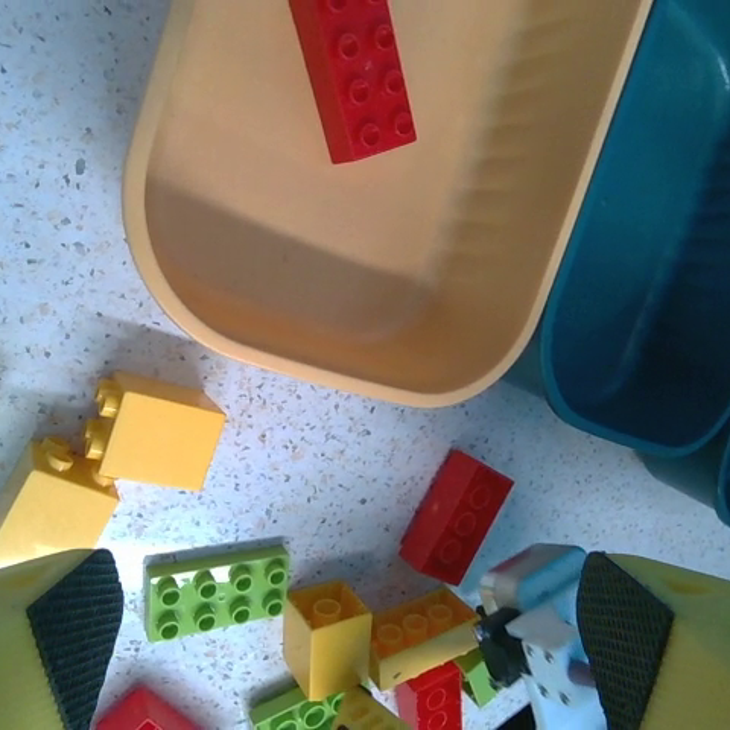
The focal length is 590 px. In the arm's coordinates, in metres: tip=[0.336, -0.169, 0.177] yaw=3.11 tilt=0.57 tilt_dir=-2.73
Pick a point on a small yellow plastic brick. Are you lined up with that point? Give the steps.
Small yellow plastic brick: pixel (155, 432)
Going straight down, the gripper lands at: (145, 371)
Offset right in the image ≈ -0.002 m
Offset up in the image ≈ -0.017 m
Image right, in the arm's axes = (cos(yaw), sin(yaw)) = (cos(3.11), sin(3.11)) = (-1.000, 0.032)
Image up, in the arm's axes = (-sin(yaw), cos(yaw)) = (-0.032, -1.000)
Move = offset right × image right + offset up × image up = -0.002 × (-1.000, 0.032) + (-0.017) × (-0.032, -1.000) = (0.003, 0.017) m
Goal = tip + move = (0.336, -0.169) + (0.003, 0.017) = (0.339, -0.152) m
Length of the move = √(0.003² + 0.017²) = 0.017 m
Lined up (within 0.02 m)? 0.017 < 0.02, so yes
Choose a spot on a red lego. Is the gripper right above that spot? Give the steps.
Red lego: pixel (349, 46)
Going straight down, the gripper lands at: (145, 371)
Offset right in the image ≈ 0.079 m
Offset up in the image ≈ 0.120 m
Image right, in the arm's axes = (cos(yaw), sin(yaw)) = (cos(3.11), sin(3.11)) = (-1.000, 0.032)
Image up, in the arm's axes = (-sin(yaw), cos(yaw)) = (-0.032, -1.000)
Move = offset right × image right + offset up × image up = 0.079 × (-1.000, 0.032) + 0.120 × (-0.032, -1.000) = (-0.083, -0.117) m
Goal = tip + move = (0.336, -0.169) + (-0.083, -0.117) = (0.253, -0.286) m
Length of the move = √((-0.083)² + (-0.117)²) = 0.143 m
Lined up (within 0.02 m)? 0.143 ≥ 0.02, so no
